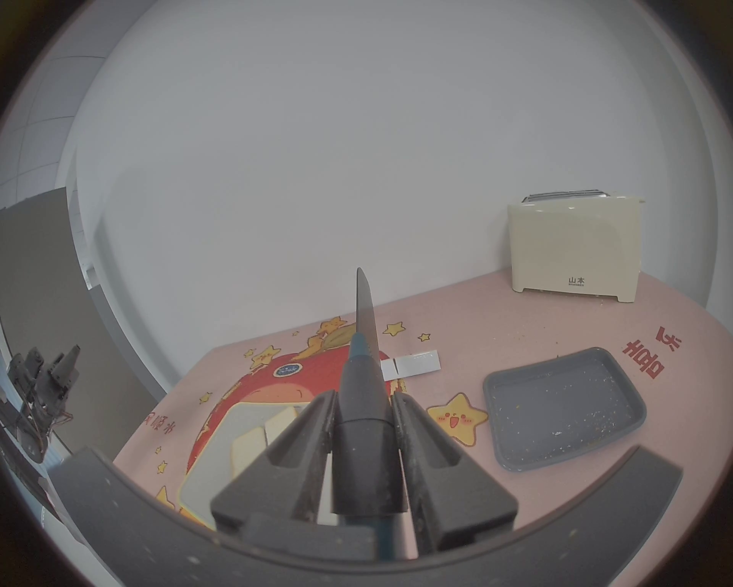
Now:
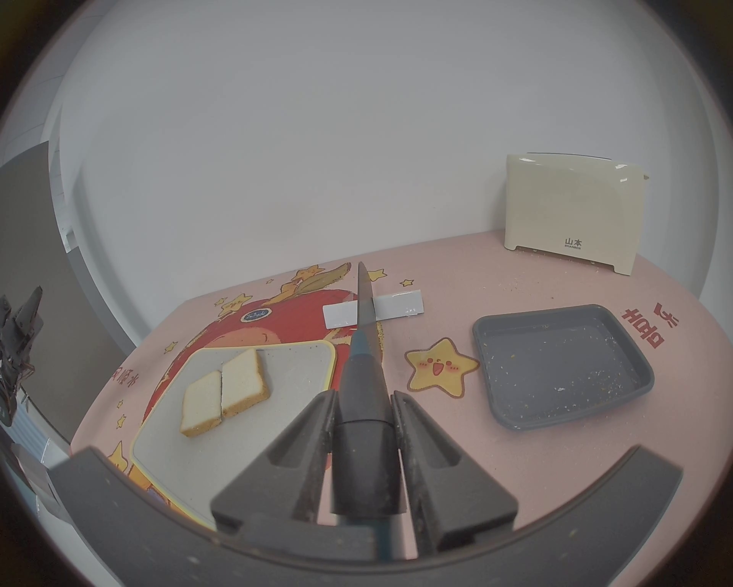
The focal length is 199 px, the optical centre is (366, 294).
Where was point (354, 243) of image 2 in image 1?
[372, 295]
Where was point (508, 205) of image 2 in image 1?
[512, 251]
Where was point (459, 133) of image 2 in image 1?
[461, 183]
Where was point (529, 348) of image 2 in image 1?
[532, 398]
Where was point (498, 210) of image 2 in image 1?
[504, 249]
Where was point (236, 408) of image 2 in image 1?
hidden
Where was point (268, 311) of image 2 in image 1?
[299, 366]
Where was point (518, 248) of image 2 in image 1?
[525, 290]
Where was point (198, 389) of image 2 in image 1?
[245, 444]
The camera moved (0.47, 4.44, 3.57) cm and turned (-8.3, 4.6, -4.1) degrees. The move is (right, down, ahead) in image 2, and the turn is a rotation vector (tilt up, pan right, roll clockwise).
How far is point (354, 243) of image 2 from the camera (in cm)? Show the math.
In image 1: (372, 295)
Lens distortion: small
Corrected for the turn = (372, 295) rotated by (8.3, -4.6, 4.1) degrees = (357, 266)
Disparity in y = 266 - 243 = 23 px
Pixels from centre = 266 - 294 = -28 px
Depth = (focal length * move down - pixels from centre * move ahead) / disparity = (199 * 4.44 - (-28) * 3.57) / 23 = (883.56 - (-99.96)) / 23 = 983.52 / 23 = 42.8 cm
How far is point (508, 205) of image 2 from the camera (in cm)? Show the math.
In image 1: (512, 251)
Lens distortion: too large to triangulate
Depth: about 26.4 cm
